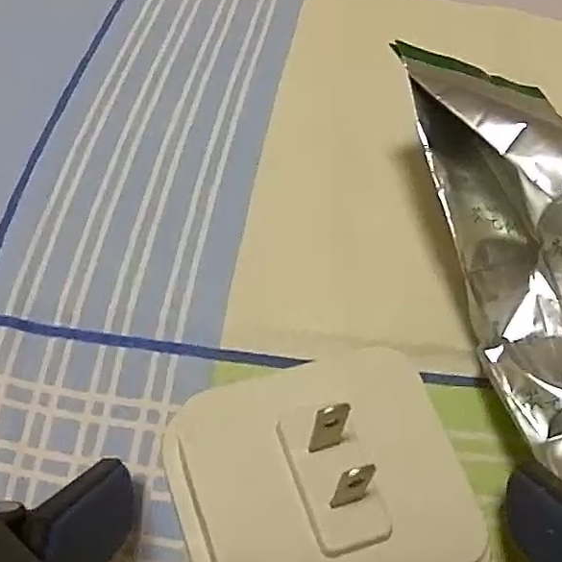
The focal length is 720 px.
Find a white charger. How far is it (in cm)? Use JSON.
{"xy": [332, 525], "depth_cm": 13.6}
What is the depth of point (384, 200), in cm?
22.1
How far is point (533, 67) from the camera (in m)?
0.264
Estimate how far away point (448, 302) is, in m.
0.202
